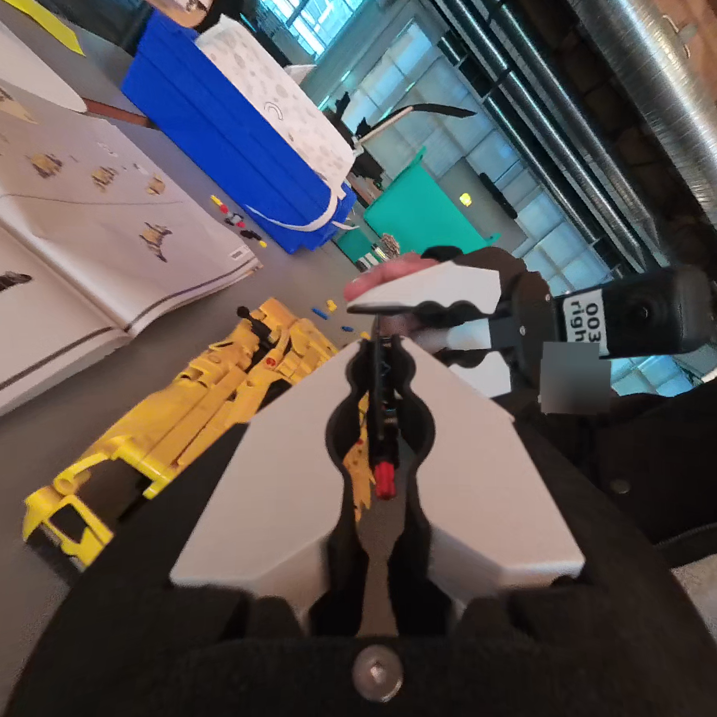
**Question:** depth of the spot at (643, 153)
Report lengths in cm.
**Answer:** Approx. 461.5 cm

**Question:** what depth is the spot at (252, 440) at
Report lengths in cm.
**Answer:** Approx. 9.1 cm

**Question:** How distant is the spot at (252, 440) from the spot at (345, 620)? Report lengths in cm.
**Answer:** Approx. 17.3 cm

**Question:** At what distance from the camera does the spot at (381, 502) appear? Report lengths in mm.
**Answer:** Approx. 326 mm

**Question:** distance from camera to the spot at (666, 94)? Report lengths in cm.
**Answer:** Approx. 298.4 cm

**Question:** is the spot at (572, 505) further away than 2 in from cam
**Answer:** Yep

